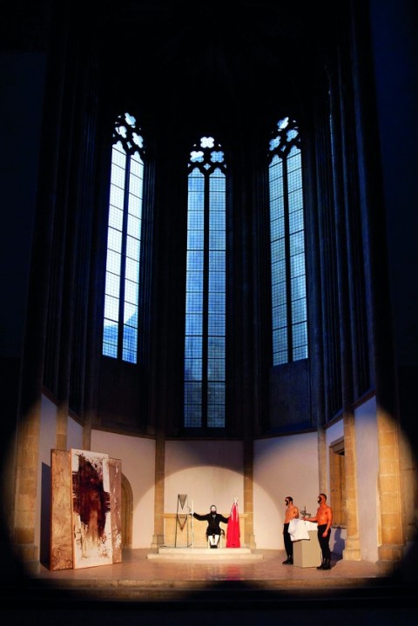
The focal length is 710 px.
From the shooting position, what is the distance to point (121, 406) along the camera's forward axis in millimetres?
21297

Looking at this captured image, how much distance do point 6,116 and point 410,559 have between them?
11.2m

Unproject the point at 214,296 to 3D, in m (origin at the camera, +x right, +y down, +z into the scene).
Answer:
(0.19, -0.56, 23.41)

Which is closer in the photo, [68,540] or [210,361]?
[68,540]

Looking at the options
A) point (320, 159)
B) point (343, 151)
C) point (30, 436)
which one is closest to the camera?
point (30, 436)

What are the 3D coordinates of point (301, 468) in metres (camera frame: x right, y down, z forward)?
(2.63, 4.42, 20.12)

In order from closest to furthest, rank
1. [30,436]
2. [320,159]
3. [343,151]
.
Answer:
[30,436]
[343,151]
[320,159]

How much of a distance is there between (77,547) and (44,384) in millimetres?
3472

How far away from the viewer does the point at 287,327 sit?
21.9 metres

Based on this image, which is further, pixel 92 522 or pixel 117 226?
pixel 117 226

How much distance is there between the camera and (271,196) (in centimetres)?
2352

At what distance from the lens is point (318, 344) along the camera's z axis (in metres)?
19.9

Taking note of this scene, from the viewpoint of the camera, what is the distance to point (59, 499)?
13328 millimetres

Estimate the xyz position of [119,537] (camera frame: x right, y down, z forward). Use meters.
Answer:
(-1.87, 4.73, 14.88)

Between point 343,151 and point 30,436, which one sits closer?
point 30,436

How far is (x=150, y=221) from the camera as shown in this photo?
915 inches

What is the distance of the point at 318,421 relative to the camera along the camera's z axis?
19.5 meters

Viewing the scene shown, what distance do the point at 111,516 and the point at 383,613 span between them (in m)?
6.54

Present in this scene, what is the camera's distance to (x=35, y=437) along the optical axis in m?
12.6

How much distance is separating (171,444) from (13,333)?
9.98 metres

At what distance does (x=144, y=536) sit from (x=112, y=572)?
8.08 m

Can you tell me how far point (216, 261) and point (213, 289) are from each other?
3.17 ft

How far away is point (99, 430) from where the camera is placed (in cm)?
1989
